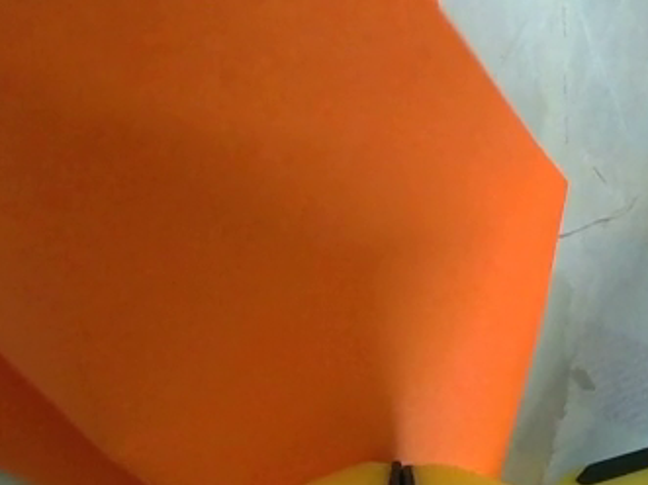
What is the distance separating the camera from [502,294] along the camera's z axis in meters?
0.099

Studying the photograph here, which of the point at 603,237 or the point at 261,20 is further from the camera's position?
the point at 603,237

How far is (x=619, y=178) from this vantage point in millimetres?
138

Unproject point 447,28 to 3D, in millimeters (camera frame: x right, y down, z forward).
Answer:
(13, -22, 78)

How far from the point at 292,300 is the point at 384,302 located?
1.3cm

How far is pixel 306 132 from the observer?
0.070m

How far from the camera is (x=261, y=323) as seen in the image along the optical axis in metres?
0.074

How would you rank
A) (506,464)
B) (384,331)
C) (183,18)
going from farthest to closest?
(506,464)
(384,331)
(183,18)

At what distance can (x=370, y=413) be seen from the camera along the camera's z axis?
0.088 meters

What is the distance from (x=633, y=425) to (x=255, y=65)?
0.514 feet

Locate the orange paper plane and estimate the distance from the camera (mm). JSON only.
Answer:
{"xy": [134, 135], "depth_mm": 60}

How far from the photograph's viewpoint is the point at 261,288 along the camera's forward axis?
7.2 cm

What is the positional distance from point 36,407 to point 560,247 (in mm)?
92

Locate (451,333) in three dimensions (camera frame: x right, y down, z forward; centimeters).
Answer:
(1.5, 1.1, 9.2)

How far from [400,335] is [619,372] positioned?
10.1cm

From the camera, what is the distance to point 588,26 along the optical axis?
114 millimetres

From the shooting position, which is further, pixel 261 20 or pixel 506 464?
pixel 506 464

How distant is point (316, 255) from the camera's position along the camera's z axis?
75 mm
